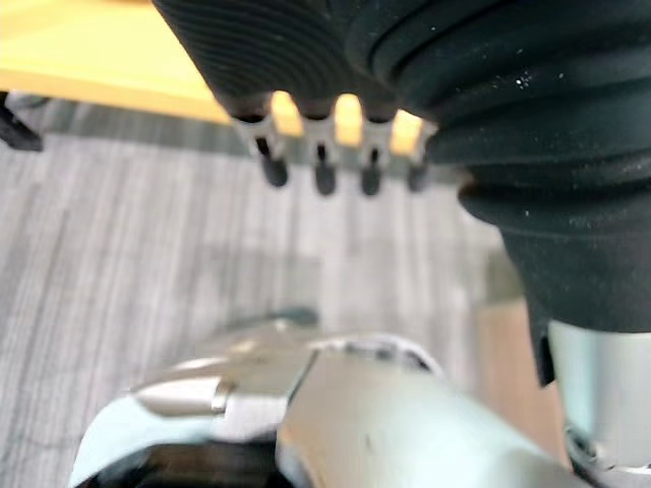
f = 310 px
Q1. Pixel 389,448 or pixel 289,293, farther from camera?
A1. Pixel 289,293.

Q2. Assess if pixel 500,449 is at a larger distance from the camera than pixel 107,173.
A2. No.

Q3. Estimate how far from the lens pixel 365,279 is.
A3. 593 millimetres.

Q4. Tell me the distance from the viewpoint to pixel 59,296.
A4. 477 millimetres.

Q5. If I drew a straight line from pixel 59,296 to pixel 500,449, how long would it be?
A5. 606 millimetres.

Q6. How far from the camera would you say pixel 109,185 is?
A6. 539 millimetres.

Q7. Distance between pixel 365,279 and pixel 109,185 please
A7. 486 millimetres.

Q8. Pixel 107,173 to pixel 289,293, how far?
A8. 383 millimetres.

